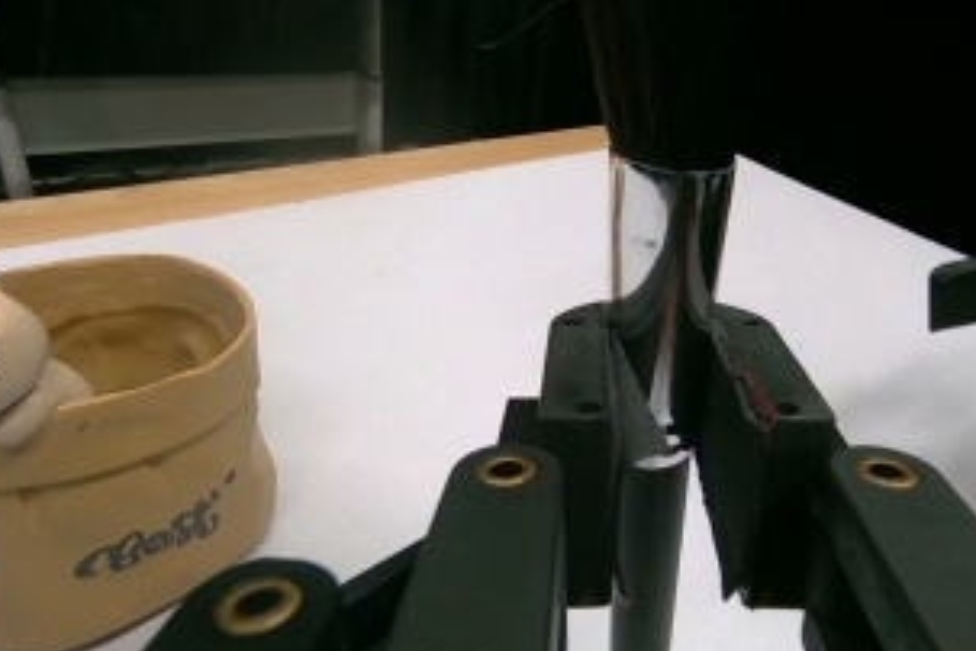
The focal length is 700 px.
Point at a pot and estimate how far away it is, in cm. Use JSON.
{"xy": [98, 459], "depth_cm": 15.4}
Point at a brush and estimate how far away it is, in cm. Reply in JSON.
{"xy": [661, 246], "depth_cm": 8.6}
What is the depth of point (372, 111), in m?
1.759
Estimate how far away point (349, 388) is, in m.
0.284
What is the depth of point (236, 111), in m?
1.585
